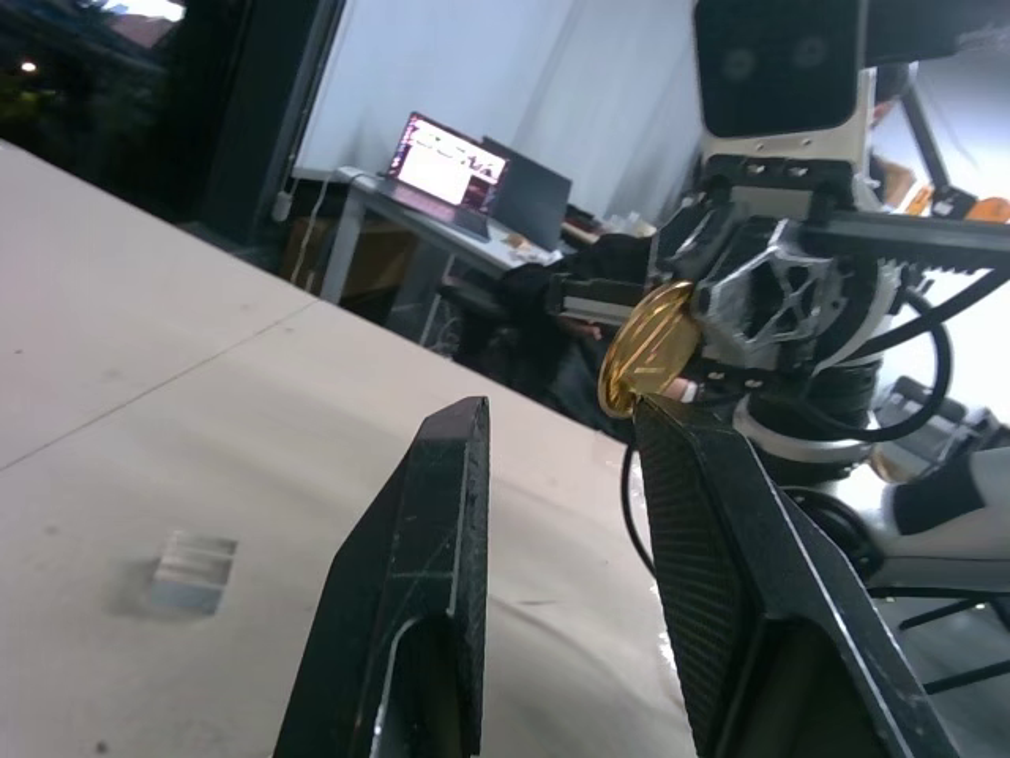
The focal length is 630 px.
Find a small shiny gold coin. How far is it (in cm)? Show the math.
Location: (654, 346)
Edges: (608, 412), (692, 290)
Apparent size = √((692 − 608)² + (412 − 290)²) = 148 px
Actual size ≈ 2.4 cm
Depth = focal length × actual size ÷ apparent size = 630 × 2.4 ÷ 148 = 10.2 cm
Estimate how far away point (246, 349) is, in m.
0.48
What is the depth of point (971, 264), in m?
0.13
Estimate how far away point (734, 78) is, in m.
0.16
